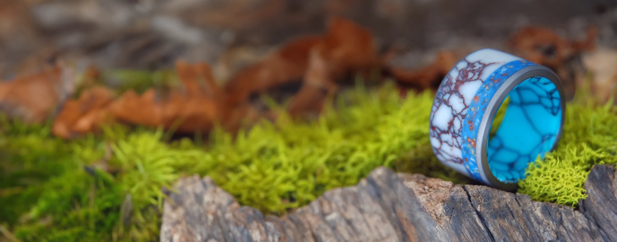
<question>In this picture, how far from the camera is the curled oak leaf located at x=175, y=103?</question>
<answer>10.4 cm</answer>
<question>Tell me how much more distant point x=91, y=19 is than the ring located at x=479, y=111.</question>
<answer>5.7 cm</answer>
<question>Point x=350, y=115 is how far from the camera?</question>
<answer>10.9 cm</answer>
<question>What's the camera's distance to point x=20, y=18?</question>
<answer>12.0 cm</answer>
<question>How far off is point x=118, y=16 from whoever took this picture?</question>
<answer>12.5 cm</answer>
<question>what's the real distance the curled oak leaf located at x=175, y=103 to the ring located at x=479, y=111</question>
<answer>6.5 cm</answer>
